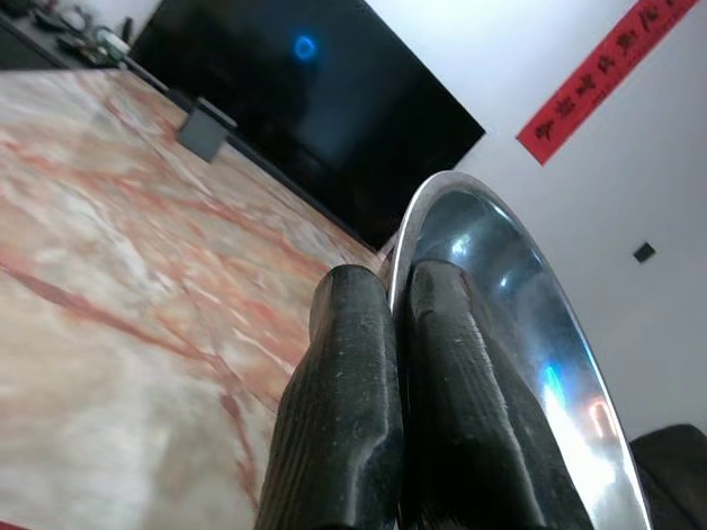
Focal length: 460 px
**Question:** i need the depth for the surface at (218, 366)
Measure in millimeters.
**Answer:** Roughly 342 mm.

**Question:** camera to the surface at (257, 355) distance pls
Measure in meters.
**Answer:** It's about 0.389 m away.

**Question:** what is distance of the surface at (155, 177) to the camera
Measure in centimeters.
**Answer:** Approximately 54.6 cm.

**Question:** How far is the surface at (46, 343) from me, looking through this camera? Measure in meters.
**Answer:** It's about 0.255 m away.

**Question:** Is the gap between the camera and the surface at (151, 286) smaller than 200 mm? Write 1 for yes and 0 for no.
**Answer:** 0

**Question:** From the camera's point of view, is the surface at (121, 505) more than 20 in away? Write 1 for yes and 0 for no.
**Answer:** 0

